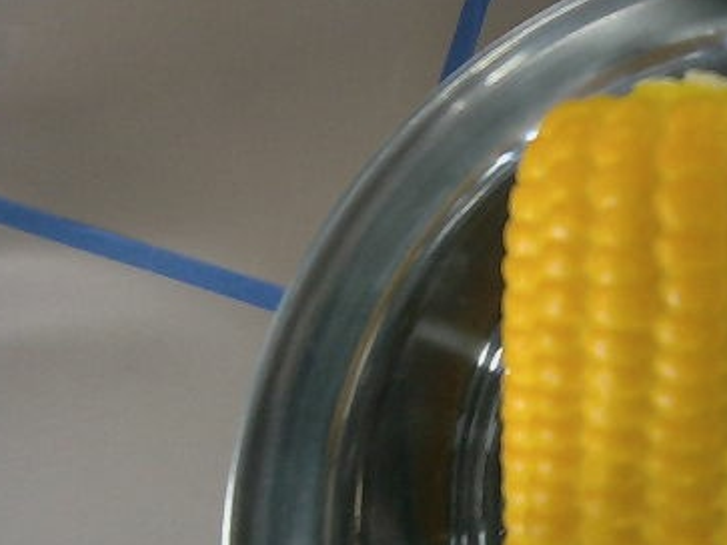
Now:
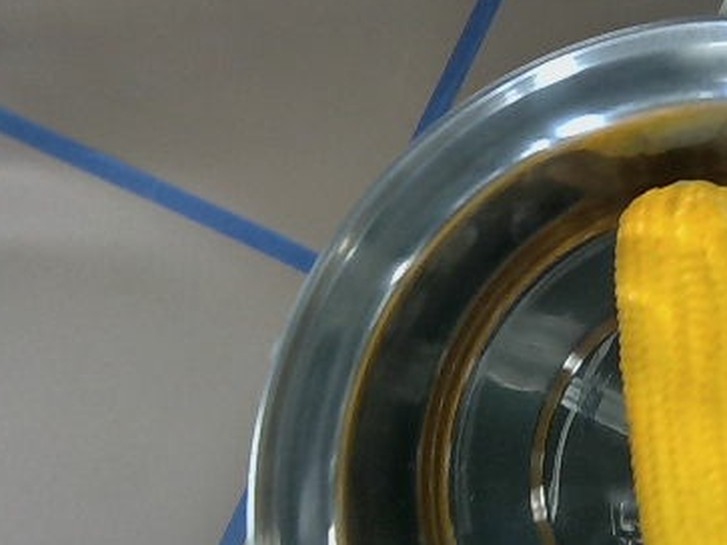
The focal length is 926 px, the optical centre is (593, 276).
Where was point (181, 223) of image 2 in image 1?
[184, 290]
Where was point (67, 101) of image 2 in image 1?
[56, 177]
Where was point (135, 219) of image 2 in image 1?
[137, 292]
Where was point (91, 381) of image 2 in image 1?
[112, 472]
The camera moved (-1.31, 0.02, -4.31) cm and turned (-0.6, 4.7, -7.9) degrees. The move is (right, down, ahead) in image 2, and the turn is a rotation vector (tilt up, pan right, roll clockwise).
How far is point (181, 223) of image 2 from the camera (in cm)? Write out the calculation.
In image 1: (184, 290)
Lens distortion: small
Corrected for the turn = (184, 290) rotated by (0.6, -4.7, 7.9) degrees = (92, 217)
Shift in x = 92 - 181 = -89 px
Pixels from centre = 92 - 593 = -501 px
Depth = (focal length * move right - pixels from centre * move ahead) / shift = (926 * (-1.31) - (-501) * (-4.31)) / (-89) = (-1213.06 - 2159.31) / (-89) = -3372.37 / (-89) = 37.9 cm
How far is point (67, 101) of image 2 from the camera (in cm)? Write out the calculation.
In image 1: (56, 177)
Lens distortion: small
Corrected for the turn = (56, 177) rotated by (0.6, -4.7, 7.9) degrees = (-31, 79)
Shift in x = -31 - 67 = -98 px
Pixels from centre = -31 - 593 = -624 px
Depth = (focal length * move right - pixels from centre * move ahead) / shift = (926 * (-1.31) - (-624) * (-4.31)) / (-98) = (-1213.06 - 2689.44) / (-98) = -3902.5 / (-98) = 39.8 cm
